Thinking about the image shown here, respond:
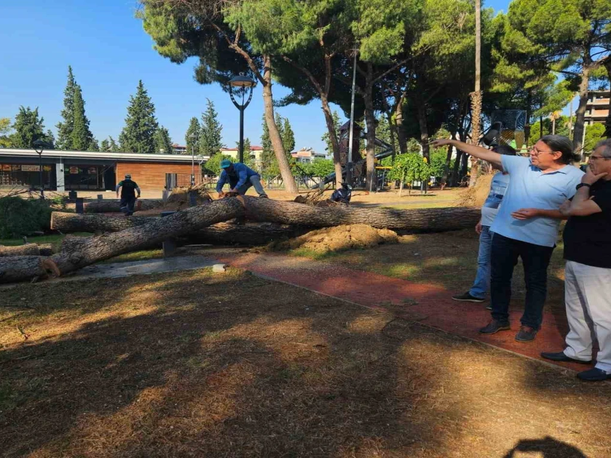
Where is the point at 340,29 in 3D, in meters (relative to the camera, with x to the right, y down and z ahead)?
(1.59, -9.24, 20.47)

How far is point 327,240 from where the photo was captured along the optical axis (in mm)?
8019

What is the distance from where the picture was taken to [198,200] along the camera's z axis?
1366cm

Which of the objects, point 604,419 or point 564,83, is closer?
point 604,419

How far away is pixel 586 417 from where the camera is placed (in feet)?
7.99

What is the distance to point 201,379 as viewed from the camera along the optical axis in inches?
110

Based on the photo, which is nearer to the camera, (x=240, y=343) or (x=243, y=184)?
(x=240, y=343)

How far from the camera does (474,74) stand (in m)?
27.2

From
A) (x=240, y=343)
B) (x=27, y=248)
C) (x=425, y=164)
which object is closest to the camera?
(x=240, y=343)

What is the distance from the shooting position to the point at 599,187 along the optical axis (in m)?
2.85

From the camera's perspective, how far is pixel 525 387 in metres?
2.77

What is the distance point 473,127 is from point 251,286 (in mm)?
20816

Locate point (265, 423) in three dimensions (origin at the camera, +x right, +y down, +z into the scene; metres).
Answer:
(-0.21, 1.03, 2.31)

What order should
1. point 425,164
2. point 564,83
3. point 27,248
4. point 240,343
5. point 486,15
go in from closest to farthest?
1. point 240,343
2. point 27,248
3. point 425,164
4. point 486,15
5. point 564,83

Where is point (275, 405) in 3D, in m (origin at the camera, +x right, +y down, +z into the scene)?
(-0.17, 1.01, 2.50)

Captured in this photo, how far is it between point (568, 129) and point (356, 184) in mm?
46440

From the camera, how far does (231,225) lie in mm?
8479

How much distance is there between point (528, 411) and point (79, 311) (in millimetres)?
4052

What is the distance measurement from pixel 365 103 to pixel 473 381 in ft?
77.1

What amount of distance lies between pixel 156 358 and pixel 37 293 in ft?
9.66

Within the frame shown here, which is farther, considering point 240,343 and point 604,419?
point 240,343

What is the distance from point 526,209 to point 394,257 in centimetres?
398

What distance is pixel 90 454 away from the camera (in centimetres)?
202
